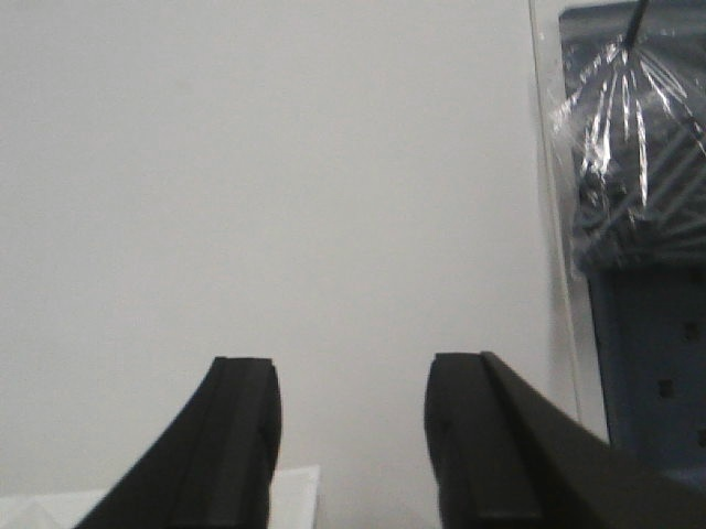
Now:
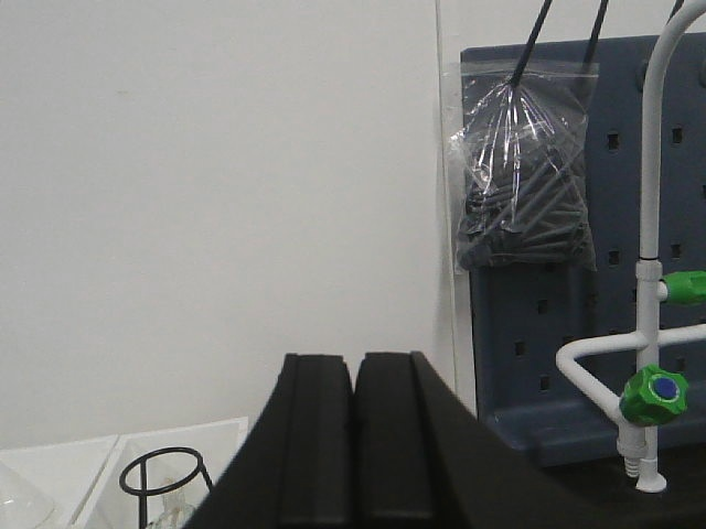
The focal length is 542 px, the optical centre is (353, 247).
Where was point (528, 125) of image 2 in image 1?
[652, 90]
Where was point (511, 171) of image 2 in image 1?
[635, 146]
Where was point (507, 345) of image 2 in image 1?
[649, 382]
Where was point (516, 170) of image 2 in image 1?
[643, 143]
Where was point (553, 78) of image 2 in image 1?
[678, 35]
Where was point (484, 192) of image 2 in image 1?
[603, 172]
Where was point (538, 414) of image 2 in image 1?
[702, 478]
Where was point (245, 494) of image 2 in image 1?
on the gripper
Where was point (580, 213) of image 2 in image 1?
out of view
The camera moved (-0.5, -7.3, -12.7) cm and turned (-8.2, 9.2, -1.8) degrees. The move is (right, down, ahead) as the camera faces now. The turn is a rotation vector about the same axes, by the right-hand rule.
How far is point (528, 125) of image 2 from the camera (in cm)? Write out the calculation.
In image 1: (652, 90)
Lens distortion: small
Without the rotation = (652, 90) rotated by (8.2, -9.2, 1.8) degrees = (564, 25)
Shift in y = 25 - 125 = -100 px
Pixels from centre = 25 - 247 = -222 px
Depth = (focal length * move down - pixels from centre * move ahead) / shift = (542 * (-7.3) - (-222) * (-12.7)) / (-100) = (-3956.6 - 2819.4) / (-100) = -6776 / (-100) = 67.8 cm
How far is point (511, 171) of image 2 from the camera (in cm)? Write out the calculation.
In image 1: (635, 146)
Lens distortion: small
Without the rotation = (635, 146) rotated by (8.2, -9.2, 1.8) degrees = (544, 80)
Shift in y = 80 - 171 = -91 px
Pixels from centre = 80 - 247 = -167 px
Depth = (focal length * move down - pixels from centre * move ahead) / shift = (542 * (-7.3) - (-167) * (-12.7)) / (-91) = (-3956.6 - 2120.9) / (-91) = -6077.5 / (-91) = 66.8 cm
